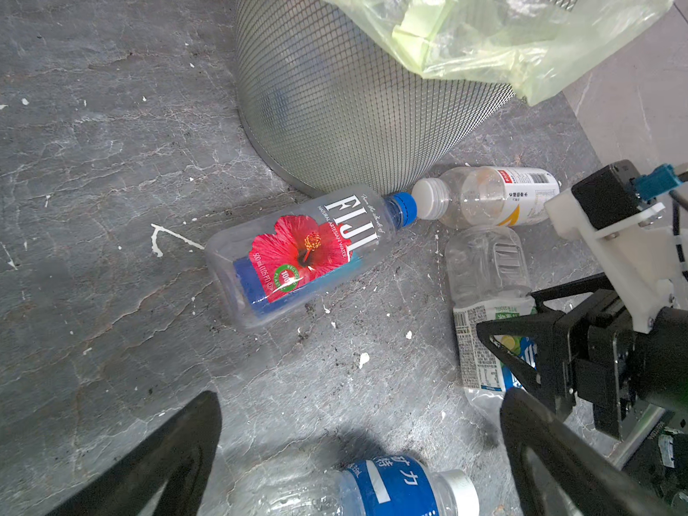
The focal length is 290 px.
How far to the left or right of where the gripper is pointing is the blue label at (392, 482)?

0.8 inches to the right.

How far to the left or right of where the gripper is pointing is the white-label bottle at (475, 196)?
[A] 4.8 inches to the right
[B] 4.8 inches to the left

A

How far to the left or right of where the gripper is pointing is the white cap at (429, 192)?
[A] 2.7 inches to the left
[B] 2.7 inches to the right

B

